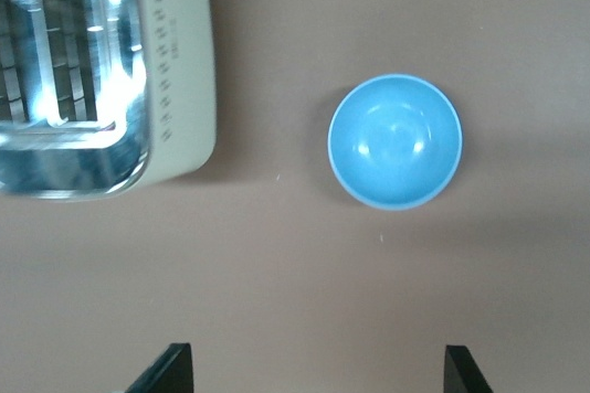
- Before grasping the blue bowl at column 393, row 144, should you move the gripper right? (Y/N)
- Y.
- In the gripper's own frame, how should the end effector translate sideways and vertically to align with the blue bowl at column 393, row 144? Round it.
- The sideways and vertical offset from the gripper's axis to the blue bowl at column 393, row 144 is 6 cm right and 11 cm up.
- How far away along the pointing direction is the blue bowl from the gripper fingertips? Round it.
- In the gripper's forward direction, the gap from the tips to the blue bowl measures 32 cm.
